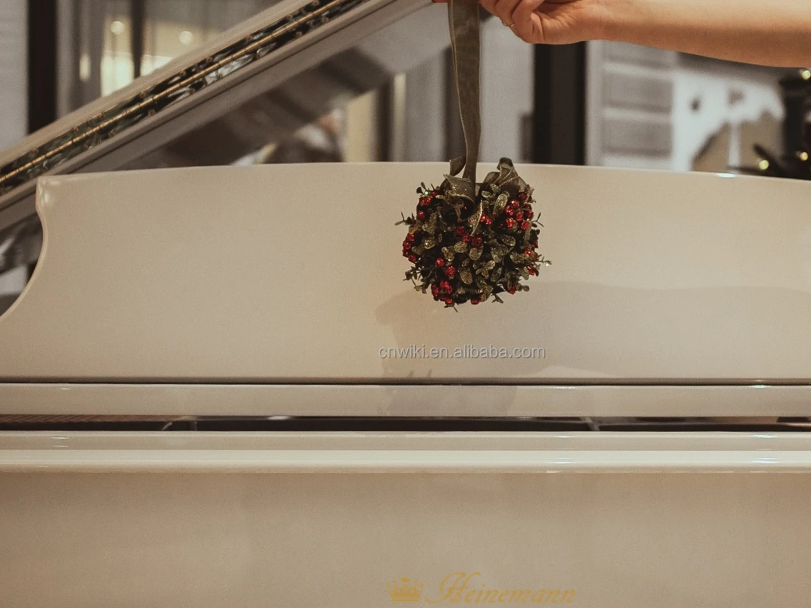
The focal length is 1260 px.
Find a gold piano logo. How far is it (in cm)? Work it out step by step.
Pixel: (474, 591)
Endpoints: (387, 587), (575, 596)
Size in the image = sqrt((575 - 387)**2 + (596 - 587)**2) = 188 px
Physical size ~ 16.1 cm
Depth = focal length * physical size / size in the image = 1260 * 16.1 / 188 = 107.9 cm
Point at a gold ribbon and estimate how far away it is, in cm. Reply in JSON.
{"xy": [465, 82], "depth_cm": 105.6}
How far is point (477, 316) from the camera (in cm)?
111.4
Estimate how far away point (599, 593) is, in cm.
108.0
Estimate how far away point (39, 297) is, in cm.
111.8
